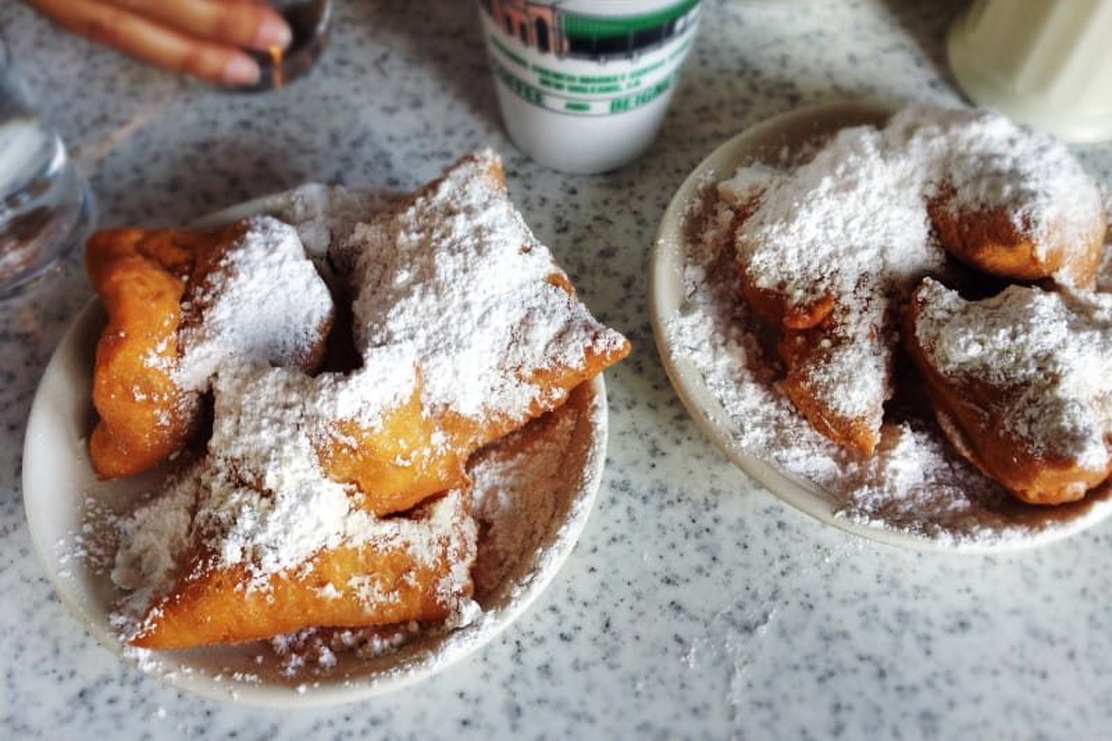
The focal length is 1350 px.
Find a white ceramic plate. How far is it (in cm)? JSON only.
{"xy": [253, 666], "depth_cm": 36.7}
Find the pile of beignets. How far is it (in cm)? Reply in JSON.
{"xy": [328, 402], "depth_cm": 36.3}
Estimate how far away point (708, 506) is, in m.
0.43
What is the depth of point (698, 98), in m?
0.52
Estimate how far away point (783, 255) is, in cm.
41.1
